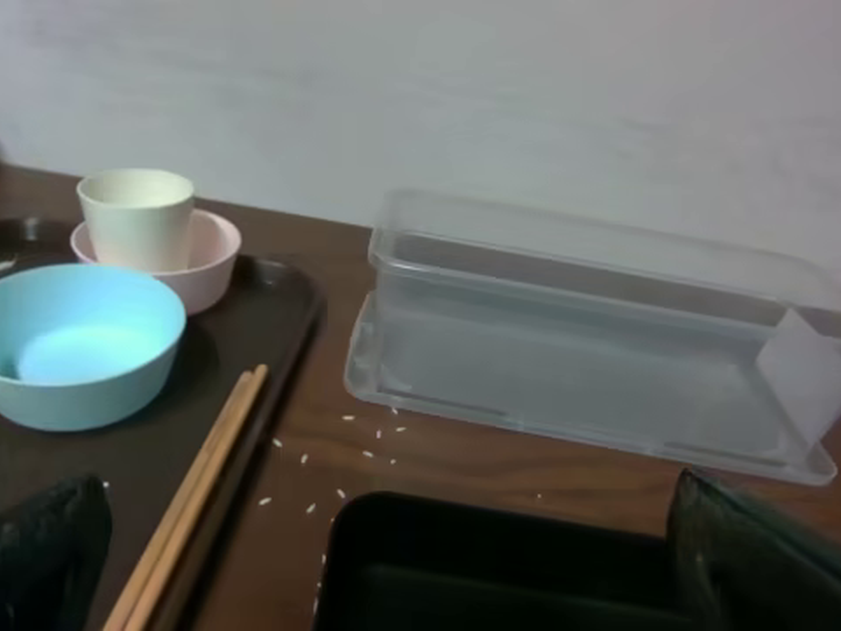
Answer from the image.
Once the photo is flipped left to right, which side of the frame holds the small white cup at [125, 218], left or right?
right
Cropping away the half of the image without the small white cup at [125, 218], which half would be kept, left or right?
left
